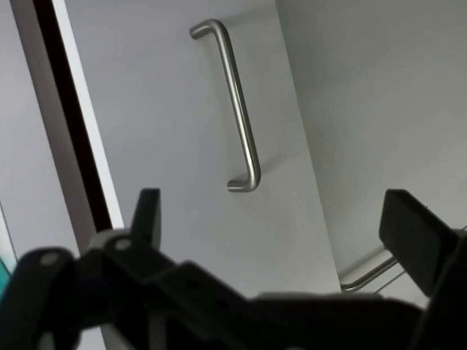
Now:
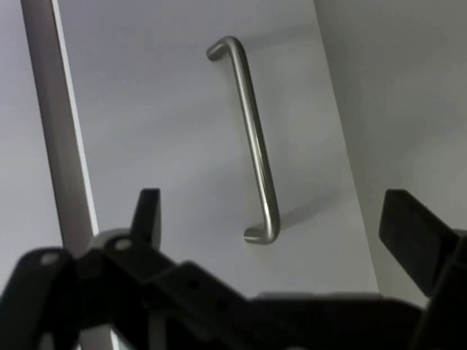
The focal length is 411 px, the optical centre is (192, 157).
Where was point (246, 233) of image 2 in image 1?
[229, 184]
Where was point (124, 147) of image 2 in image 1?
[128, 118]
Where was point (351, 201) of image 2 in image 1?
[306, 153]
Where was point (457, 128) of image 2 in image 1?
[374, 87]
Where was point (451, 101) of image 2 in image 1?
[369, 64]
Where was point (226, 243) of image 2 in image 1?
[214, 194]
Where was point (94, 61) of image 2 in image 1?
[97, 42]
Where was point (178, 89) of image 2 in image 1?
[168, 65]
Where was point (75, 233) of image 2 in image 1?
[76, 196]
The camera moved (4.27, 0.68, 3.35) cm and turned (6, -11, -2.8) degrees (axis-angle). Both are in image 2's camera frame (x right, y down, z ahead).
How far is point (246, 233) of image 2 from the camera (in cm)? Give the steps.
Match in image 1: (229, 184)
Lens distortion: small
Without the rotation = (229, 184) rotated by (-6, 11, 2.8) degrees = (310, 233)
Shift in x = 310 - 246 = 64 px
Pixels from centre = 310 - 192 = 118 px
Depth = (focal length × move right - pixels from centre × move ahead) / shift = (411 × 4.27 - 118 × 3.35) / 64 = (1754.97 - 395.3) / 64 = 1359.67 / 64 = 21.2 cm
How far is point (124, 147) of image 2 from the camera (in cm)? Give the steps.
Match in image 1: (128, 118)
Lens distortion: small
Without the rotation = (128, 118) rotated by (-6, 11, 2.8) degrees = (208, 160)
Shift in x = 208 - 124 = 84 px
Pixels from centre = 208 - 192 = 16 px
Depth = (focal length × move right - pixels from centre × move ahead) / shift = (411 × 4.27 - 16 × 3.35) / 84 = (1754.97 - 53.6) / 84 = 1701.37 / 84 = 20.3 cm
